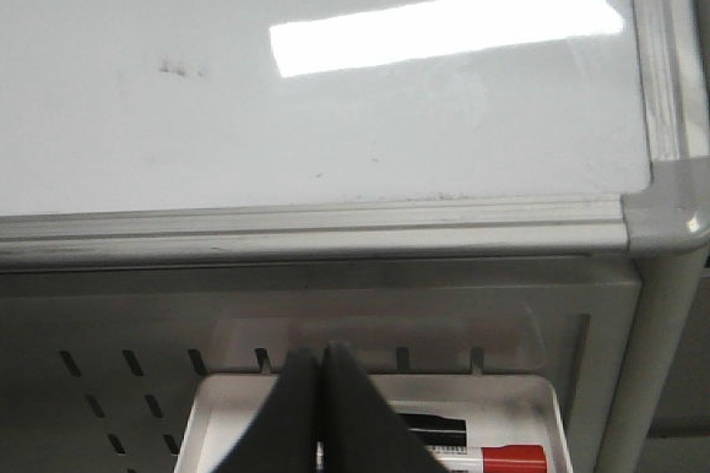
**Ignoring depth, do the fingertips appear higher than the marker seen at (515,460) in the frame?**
yes

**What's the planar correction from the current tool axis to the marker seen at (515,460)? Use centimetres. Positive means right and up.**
[+9.9, -14.7]

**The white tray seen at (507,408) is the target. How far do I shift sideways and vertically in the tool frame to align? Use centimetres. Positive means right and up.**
[+10.3, -13.8]

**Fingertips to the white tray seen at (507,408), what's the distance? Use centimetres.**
24.5

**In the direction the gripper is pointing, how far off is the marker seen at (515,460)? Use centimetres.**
14.5

